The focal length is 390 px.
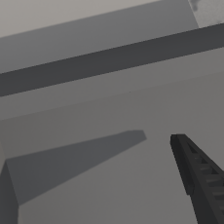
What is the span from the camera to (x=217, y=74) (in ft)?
0.469

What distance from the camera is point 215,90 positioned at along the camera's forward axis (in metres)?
0.144

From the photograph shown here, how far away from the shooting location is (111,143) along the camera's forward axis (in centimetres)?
14.8

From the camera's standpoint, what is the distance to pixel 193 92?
0.473 feet

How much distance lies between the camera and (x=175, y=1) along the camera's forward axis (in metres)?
0.138

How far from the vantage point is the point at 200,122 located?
0.483 feet
